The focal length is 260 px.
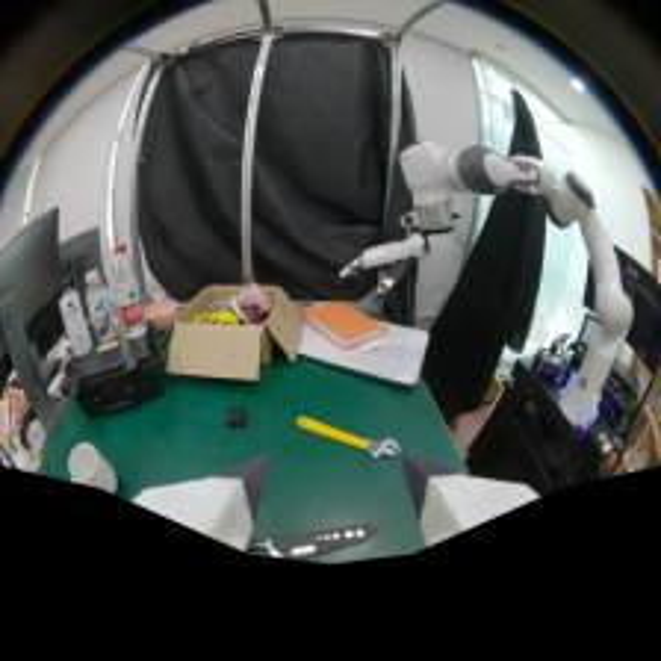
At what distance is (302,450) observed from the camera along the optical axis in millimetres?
425

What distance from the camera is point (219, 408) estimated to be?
492 millimetres

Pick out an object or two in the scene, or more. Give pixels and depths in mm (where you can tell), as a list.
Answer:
- cardboard box (222, 343): 544 mm
- yellow wrench (346, 438): 438 mm
- green table (296, 399): 537 mm
- white cup (92, 467)
- black case (119, 379): 401 mm
- orange book (343, 323): 775 mm

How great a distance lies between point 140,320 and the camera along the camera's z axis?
48.0cm

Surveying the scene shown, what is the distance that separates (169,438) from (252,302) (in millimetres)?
446

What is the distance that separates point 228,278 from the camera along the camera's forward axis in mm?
928

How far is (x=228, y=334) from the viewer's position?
55.2 centimetres

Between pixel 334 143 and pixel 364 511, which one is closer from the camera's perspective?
pixel 364 511

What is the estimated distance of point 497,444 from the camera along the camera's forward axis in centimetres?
76.1

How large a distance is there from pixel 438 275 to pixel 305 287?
97.7 centimetres

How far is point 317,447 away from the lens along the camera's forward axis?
1.420ft

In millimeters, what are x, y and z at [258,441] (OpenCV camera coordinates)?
(-134, 201, 434)

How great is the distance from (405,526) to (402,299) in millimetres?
725

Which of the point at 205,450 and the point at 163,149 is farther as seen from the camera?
the point at 163,149

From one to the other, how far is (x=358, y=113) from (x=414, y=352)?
855mm

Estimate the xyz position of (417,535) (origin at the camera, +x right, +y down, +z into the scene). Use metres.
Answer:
(0.131, 0.307, 0.279)

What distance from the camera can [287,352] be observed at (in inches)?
24.31
